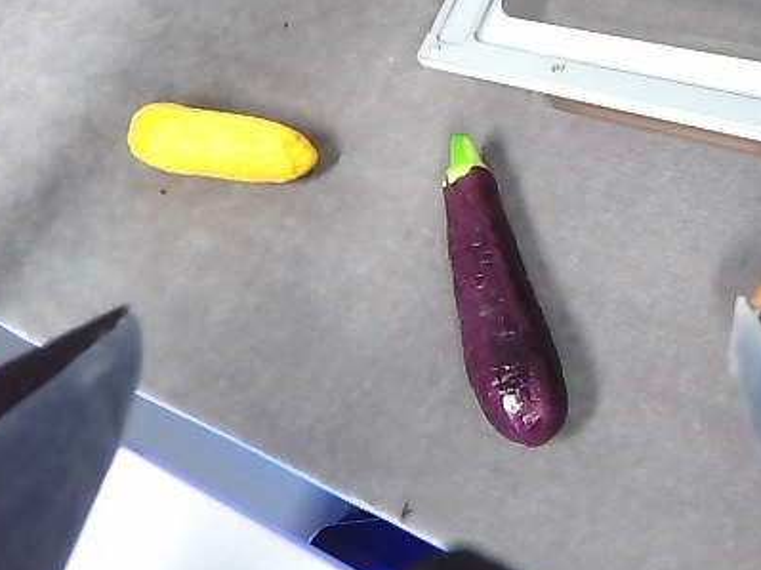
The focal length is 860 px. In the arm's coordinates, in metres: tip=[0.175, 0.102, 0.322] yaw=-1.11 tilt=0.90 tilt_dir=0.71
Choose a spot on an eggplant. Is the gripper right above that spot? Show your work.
Eggplant: at (500, 302)
Spot straight below the gripper: (633, 527)
Error right in the image ≈ -0.053 m
Error up in the image ≈ 0.100 m
Image right, in the arm's axes = (cos(yaw), sin(yaw)) = (cos(-1.11), sin(-1.11)) = (0.445, -0.896)
Image up, in the arm's axes = (-sin(yaw), cos(yaw)) = (0.896, 0.445)
Move = error right · image right + error up · image up = -0.053 · (0.445, -0.896) + 0.100 · (0.896, 0.445) = (0.066, 0.092) m
Goal = tip + move = (0.175, 0.102) + (0.066, 0.092) = (0.241, 0.194) m
Distance to move = √(0.066² + 0.092²) = 0.113 m
Lined up (within 0.02 m)? 0.113 ≥ 0.02, so no
